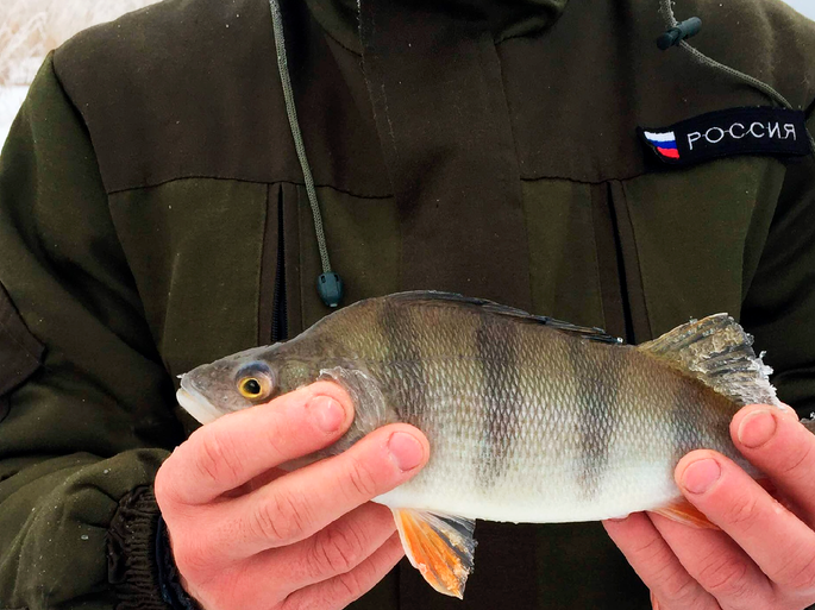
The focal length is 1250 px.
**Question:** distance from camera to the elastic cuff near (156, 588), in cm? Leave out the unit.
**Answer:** 58.4

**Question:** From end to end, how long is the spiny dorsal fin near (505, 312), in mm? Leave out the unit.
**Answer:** 107

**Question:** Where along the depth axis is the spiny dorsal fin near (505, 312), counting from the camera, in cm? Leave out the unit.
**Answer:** 56.0

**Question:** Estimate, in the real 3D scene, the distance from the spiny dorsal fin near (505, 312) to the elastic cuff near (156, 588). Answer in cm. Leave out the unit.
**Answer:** 20.6

